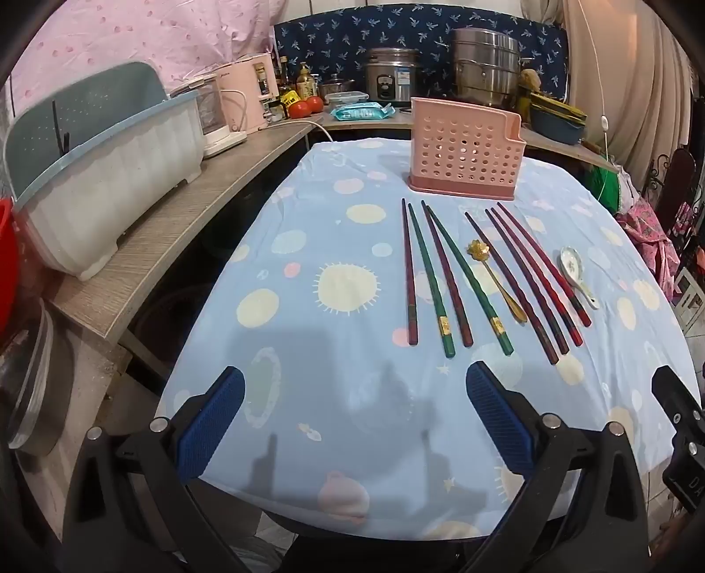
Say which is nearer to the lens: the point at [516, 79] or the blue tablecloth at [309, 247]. the blue tablecloth at [309, 247]
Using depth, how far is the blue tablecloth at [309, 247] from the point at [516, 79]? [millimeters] 1035 mm
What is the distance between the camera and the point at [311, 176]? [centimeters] 45.7 cm
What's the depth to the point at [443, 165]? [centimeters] 36.5 cm
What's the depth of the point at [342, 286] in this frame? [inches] 10.8 in
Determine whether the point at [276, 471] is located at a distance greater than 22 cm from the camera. no
